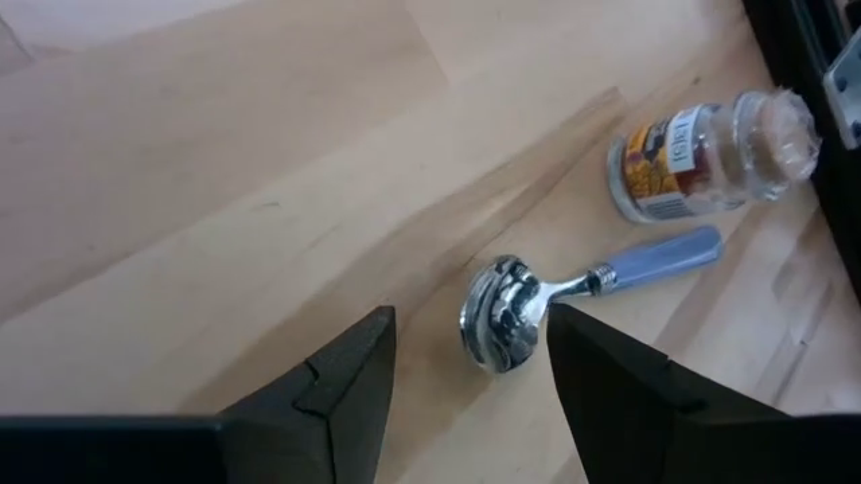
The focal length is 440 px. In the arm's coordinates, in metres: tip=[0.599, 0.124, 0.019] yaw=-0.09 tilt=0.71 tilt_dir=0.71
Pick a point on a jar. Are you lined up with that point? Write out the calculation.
Jar: at (706, 143)
Going straight down, the gripper lands at: (423, 319)
Gap right in the image ≈ 0.093 m
Gap up in the image ≈ 0.061 m
Image right, in the arm's axes = (cos(yaw), sin(yaw)) = (cos(-0.09), sin(-0.09)) = (0.996, -0.090)
Image up, in the arm's axes = (-sin(yaw), cos(yaw)) = (0.090, 0.996)
Move = gap right × image right + gap up × image up = 0.093 × (0.996, -0.090) + 0.061 × (0.090, 0.996) = (0.098, 0.052) m
Goal = tip + move = (0.599, 0.124) + (0.098, 0.052) = (0.697, 0.176) m
Distance to move = √(0.098² + 0.052²) = 0.111 m
Lined up (within 0.02 m)? 0.111 ≥ 0.02, so no
